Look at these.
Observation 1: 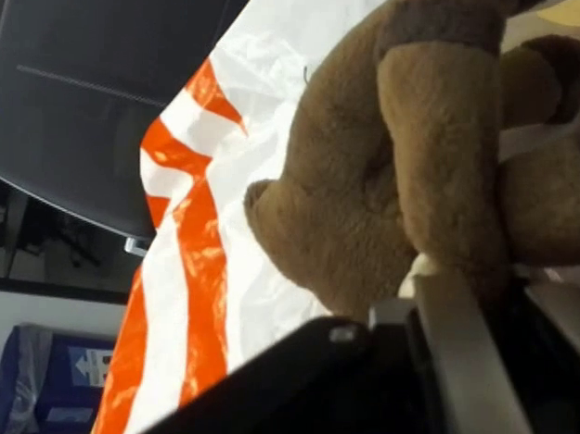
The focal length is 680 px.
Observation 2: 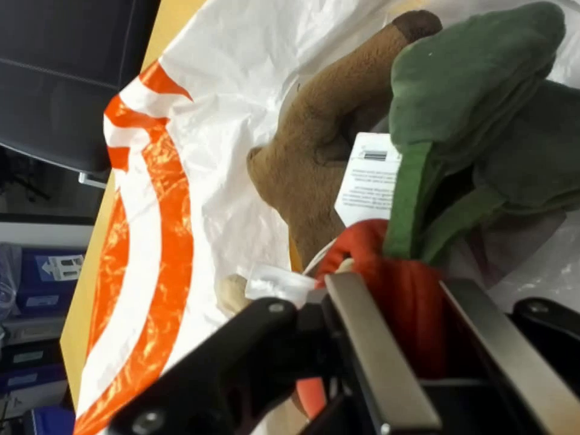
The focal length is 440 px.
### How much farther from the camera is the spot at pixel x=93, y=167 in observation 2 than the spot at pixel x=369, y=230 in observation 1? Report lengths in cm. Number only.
64.9

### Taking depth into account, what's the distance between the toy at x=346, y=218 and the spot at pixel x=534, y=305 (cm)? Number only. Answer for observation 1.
5.4

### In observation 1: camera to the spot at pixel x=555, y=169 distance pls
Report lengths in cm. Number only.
12.5

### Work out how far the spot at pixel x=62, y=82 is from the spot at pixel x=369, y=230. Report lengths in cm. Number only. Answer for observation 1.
82.3

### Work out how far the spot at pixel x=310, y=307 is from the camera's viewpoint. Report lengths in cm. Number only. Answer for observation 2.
13.2

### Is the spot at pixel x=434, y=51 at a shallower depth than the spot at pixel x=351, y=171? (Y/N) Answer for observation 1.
Y

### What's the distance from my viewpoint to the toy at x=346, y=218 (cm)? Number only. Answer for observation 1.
16.9

